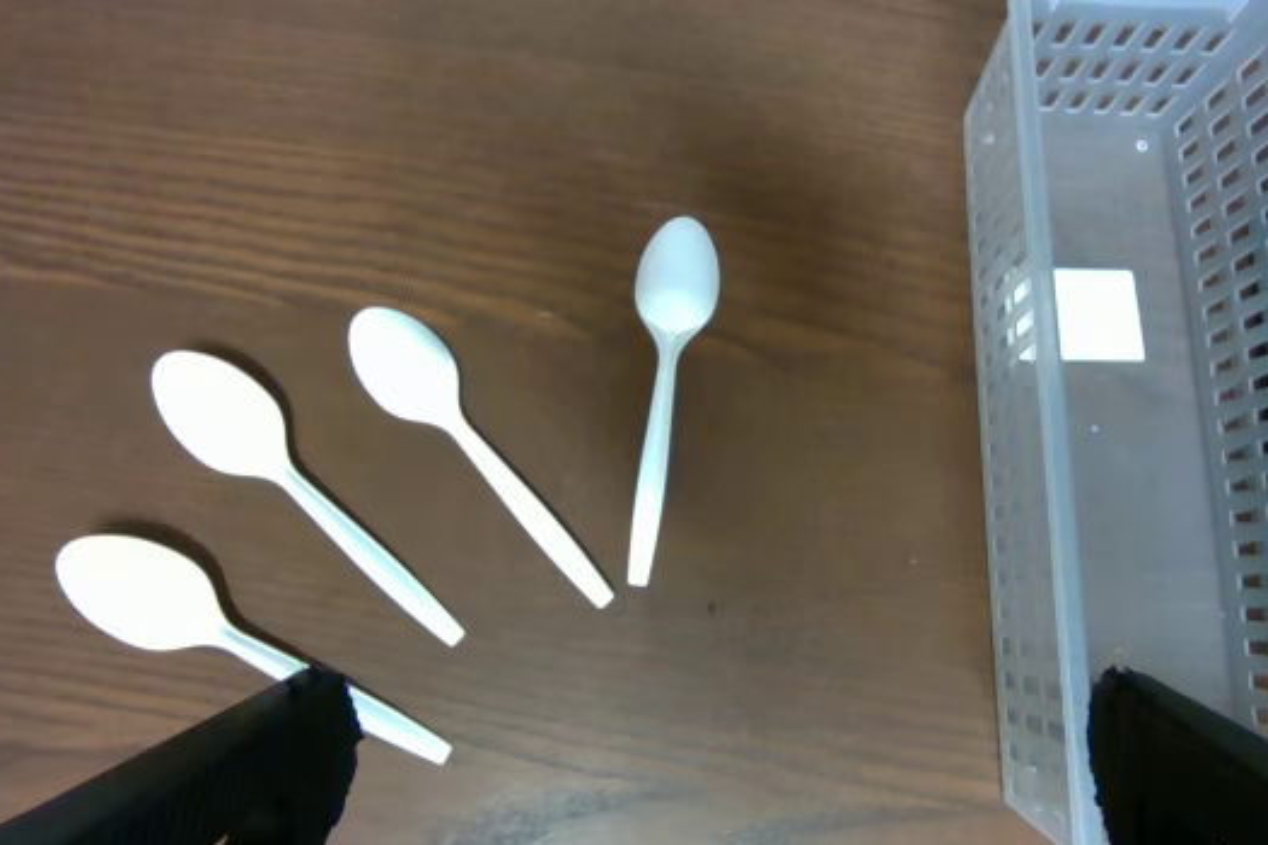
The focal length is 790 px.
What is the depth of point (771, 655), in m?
0.324
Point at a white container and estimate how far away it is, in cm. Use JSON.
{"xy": [1216, 556], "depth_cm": 34.2}
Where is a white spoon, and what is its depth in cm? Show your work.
Position in the image: (220, 414)
Edges: (163, 356), (453, 646)
Size in pixels = sqrt((453 - 163)^2 + (646 - 356)^2) = 410 px
True size ≈ 17.4 cm
Depth = focal length * true size / size in pixels = 790 * 17.4 / 410 = 33.5 cm
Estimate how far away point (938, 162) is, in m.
0.379
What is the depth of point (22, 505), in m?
0.319
